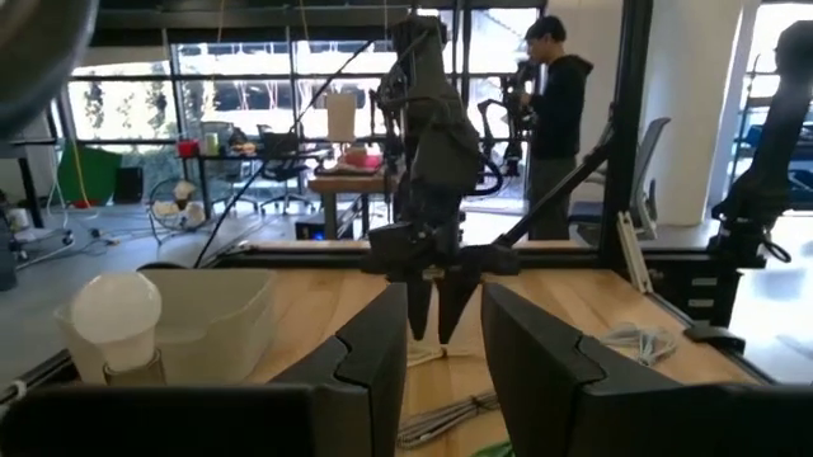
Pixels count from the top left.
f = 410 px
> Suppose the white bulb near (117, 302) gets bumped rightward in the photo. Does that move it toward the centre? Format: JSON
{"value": "yes"}
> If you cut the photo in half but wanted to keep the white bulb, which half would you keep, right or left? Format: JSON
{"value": "left"}
